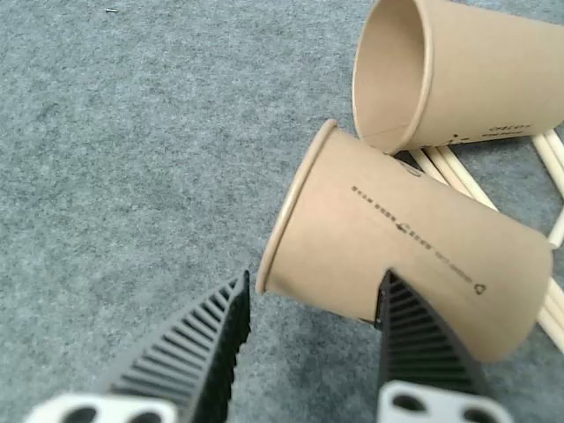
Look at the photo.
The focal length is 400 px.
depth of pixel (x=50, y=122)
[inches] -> roughly 9 inches
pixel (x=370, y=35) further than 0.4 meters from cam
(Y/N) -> N
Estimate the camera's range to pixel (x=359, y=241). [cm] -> roughly 12 centimeters
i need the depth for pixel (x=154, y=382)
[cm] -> roughly 8 centimeters
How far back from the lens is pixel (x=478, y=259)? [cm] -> roughly 12 centimeters
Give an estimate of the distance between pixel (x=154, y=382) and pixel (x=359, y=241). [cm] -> roughly 7 centimeters
